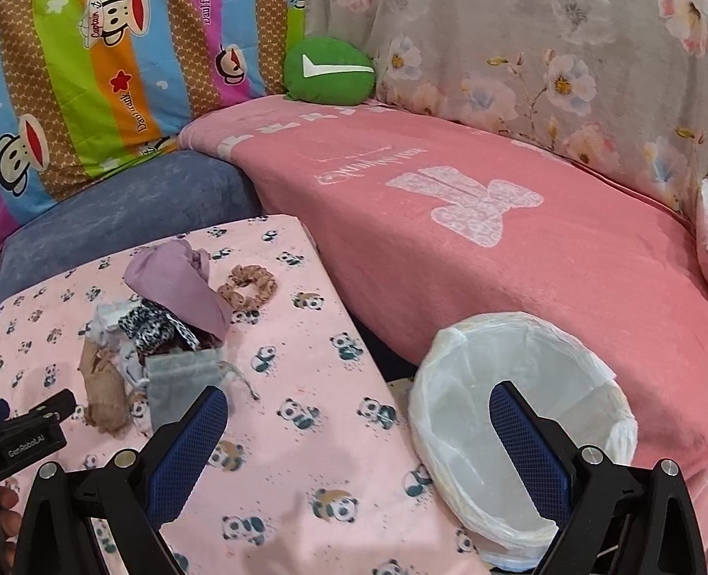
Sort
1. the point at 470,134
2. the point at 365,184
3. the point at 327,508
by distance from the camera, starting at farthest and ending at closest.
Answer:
1. the point at 470,134
2. the point at 365,184
3. the point at 327,508

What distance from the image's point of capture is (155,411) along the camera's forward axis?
211mm

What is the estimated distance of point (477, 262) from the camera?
381 mm

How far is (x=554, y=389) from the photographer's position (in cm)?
33.7

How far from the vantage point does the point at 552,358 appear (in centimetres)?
33.1

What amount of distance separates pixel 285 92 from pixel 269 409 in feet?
3.98

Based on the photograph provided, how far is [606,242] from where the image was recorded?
1.413ft

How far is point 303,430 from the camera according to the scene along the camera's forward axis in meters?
0.26

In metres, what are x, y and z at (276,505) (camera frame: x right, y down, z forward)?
(-0.060, 0.167, 0.204)

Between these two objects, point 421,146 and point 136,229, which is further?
point 421,146

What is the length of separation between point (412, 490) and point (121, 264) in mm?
505

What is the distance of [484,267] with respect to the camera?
1.230 ft

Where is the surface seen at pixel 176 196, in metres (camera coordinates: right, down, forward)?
(-0.407, -0.213, 0.646)

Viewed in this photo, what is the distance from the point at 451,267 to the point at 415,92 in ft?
2.90

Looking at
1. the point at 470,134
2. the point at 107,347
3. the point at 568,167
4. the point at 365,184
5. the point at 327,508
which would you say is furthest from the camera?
the point at 470,134

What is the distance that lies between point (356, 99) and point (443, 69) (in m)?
0.35

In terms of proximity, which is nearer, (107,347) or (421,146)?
(107,347)

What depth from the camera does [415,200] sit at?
0.47m

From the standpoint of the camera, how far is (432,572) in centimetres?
16.3

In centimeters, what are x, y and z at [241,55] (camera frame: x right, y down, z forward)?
(-38.4, -79.1, 84.7)

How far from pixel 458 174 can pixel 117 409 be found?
63.7 centimetres

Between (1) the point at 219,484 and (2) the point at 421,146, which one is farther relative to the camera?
(2) the point at 421,146

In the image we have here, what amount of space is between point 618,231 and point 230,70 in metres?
1.17
